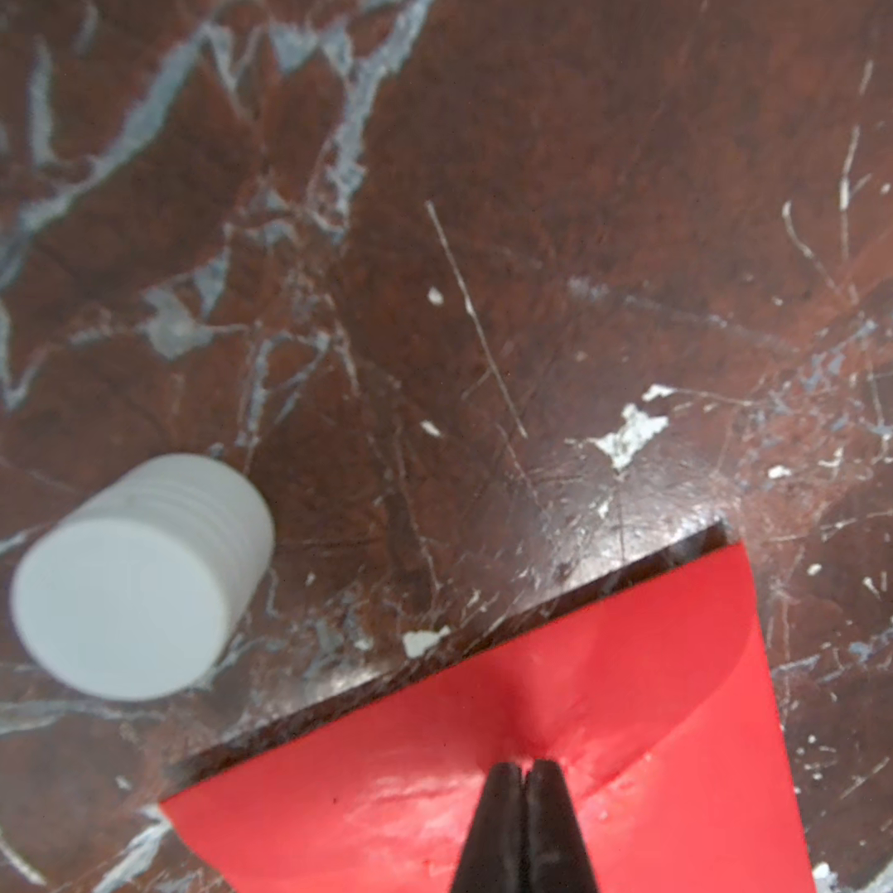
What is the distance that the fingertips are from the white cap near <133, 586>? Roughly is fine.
0.07 metres
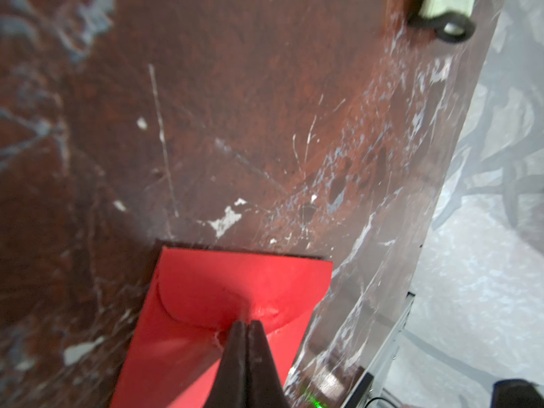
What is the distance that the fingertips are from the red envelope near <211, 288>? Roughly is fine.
0.03 metres
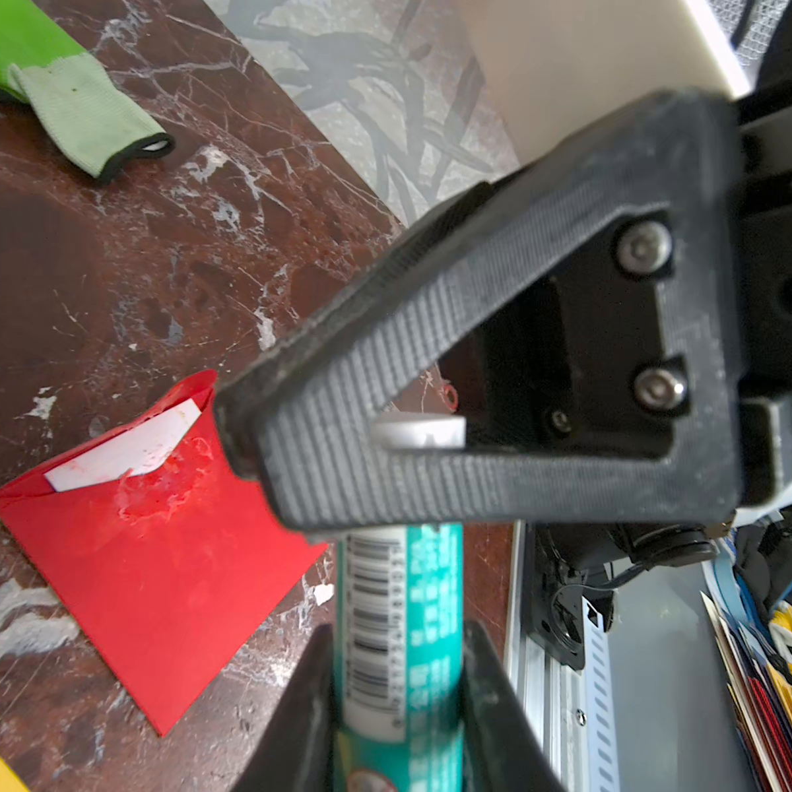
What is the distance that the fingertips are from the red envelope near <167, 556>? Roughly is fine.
0.15 metres
